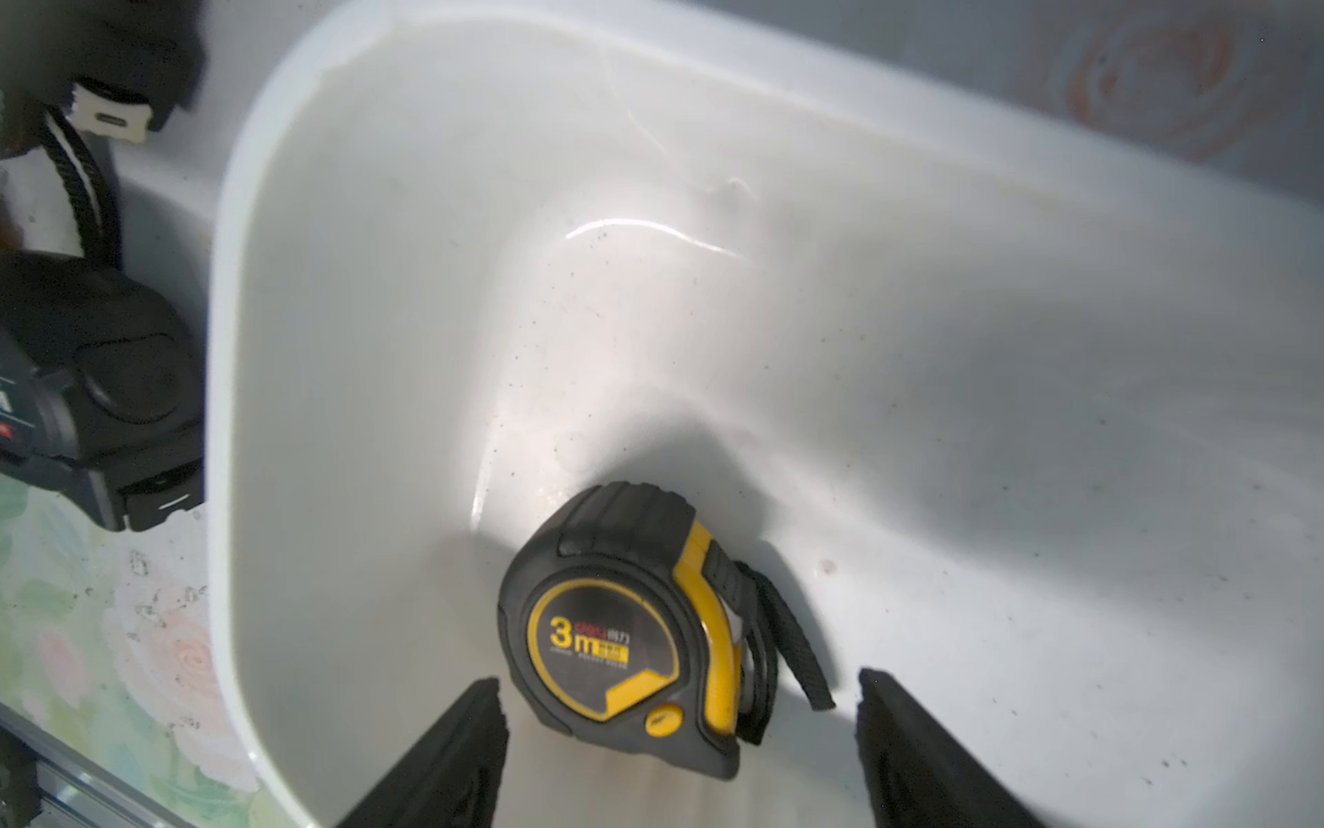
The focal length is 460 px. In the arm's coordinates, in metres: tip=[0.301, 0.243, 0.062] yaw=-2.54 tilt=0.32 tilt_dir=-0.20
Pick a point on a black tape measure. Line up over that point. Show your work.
Black tape measure: pixel (645, 631)
Spot straight below the gripper: (678, 651)
Error right in the image: about -0.009 m
Error up in the image: about 0.003 m
Image right, in the arm's axes = (cos(yaw), sin(yaw)) = (cos(-2.54), sin(-2.54)) = (-0.824, -0.566)
Image up, in the arm's axes = (-sin(yaw), cos(yaw)) = (0.566, -0.824)
Move = error right * image right + error up * image up = -0.009 * (-0.824, -0.566) + 0.003 * (0.566, -0.824) = (0.009, 0.003) m
New position = tip + move = (0.301, 0.243) + (0.009, 0.003) = (0.310, 0.246) m
Length of the move = sqrt(0.009^2 + 0.003^2) = 0.009 m
Lined up before moving (within 0.02 m)? 0.009 < 0.02, so yes
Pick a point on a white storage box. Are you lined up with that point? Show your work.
White storage box: pixel (614, 239)
Spot straight below the gripper: (678, 651)
Error right in the image: about -0.024 m
Error up in the image: about 0.087 m
Image right, in the arm's axes = (cos(yaw), sin(yaw)) = (cos(-2.54), sin(-2.54)) = (-0.824, -0.566)
Image up, in the arm's axes = (-sin(yaw), cos(yaw)) = (0.566, -0.824)
Move = error right * image right + error up * image up = -0.024 * (-0.824, -0.566) + 0.087 * (0.566, -0.824) = (0.069, -0.058) m
New position = tip + move = (0.301, 0.243) + (0.069, -0.058) = (0.370, 0.185) m
Length of the move = sqrt(0.069^2 + (-0.058)^2) = 0.090 m
Lined up (within 0.02 m)? 0.090 >= 0.02, so no
